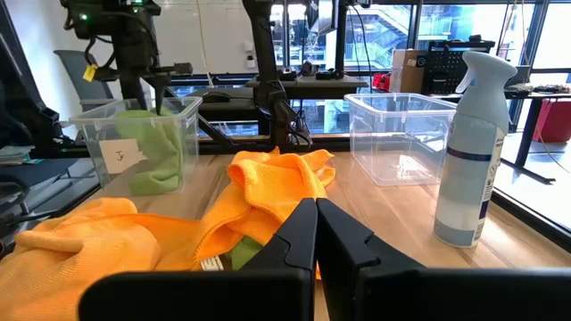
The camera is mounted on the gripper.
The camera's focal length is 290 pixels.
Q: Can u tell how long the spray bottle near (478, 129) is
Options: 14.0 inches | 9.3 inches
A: 9.3 inches
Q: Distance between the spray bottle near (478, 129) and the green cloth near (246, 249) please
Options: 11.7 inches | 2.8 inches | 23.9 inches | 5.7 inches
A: 11.7 inches
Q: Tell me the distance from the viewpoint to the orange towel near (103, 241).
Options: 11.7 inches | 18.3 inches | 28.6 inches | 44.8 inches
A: 11.7 inches
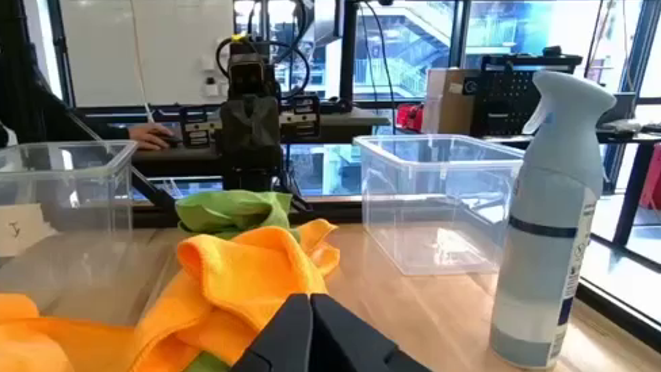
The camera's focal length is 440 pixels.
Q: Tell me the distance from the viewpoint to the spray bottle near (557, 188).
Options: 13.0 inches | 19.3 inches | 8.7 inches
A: 13.0 inches
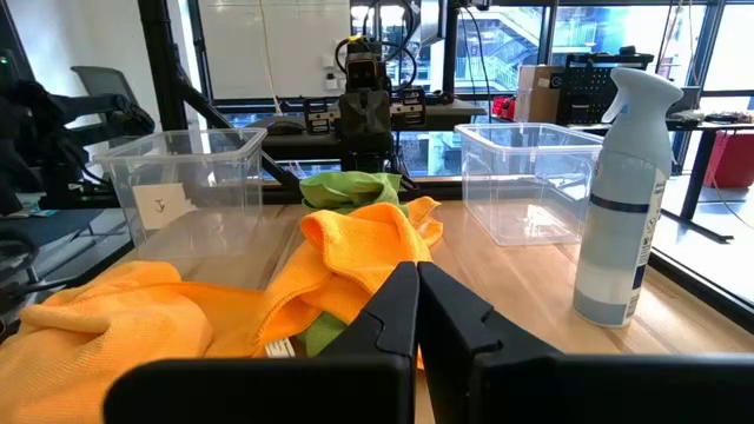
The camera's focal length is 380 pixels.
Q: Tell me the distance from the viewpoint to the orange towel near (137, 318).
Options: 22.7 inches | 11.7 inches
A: 11.7 inches
